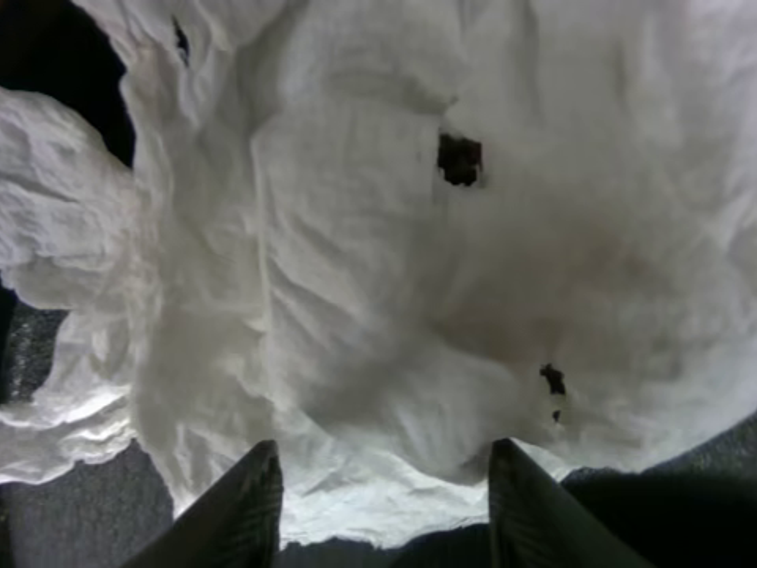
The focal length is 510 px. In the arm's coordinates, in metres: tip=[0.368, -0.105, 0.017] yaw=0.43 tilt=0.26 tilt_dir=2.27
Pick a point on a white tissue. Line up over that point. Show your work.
White tissue: pixel (327, 302)
Going straight down, the gripper lands at: (386, 450)
Offset right in the image ≈ -0.012 m
Offset up in the image ≈ 0.030 m
Image right, in the arm's axes = (cos(yaw), sin(yaw)) = (cos(0.43), sin(0.43)) = (0.909, 0.417)
Image up, in the arm's axes = (-sin(yaw), cos(yaw)) = (-0.417, 0.909)
Move = offset right · image right + offset up · image up = -0.012 · (0.909, 0.417) + 0.030 · (-0.417, 0.909) = (-0.023, 0.022) m
Goal = tip + move = (0.368, -0.105) + (-0.023, 0.022) = (0.345, -0.083) m
Length of the move = √((-0.023)² + 0.022²) = 0.032 m
Lined up already (within 0.02 m)? 0.032 ≥ 0.02, so no
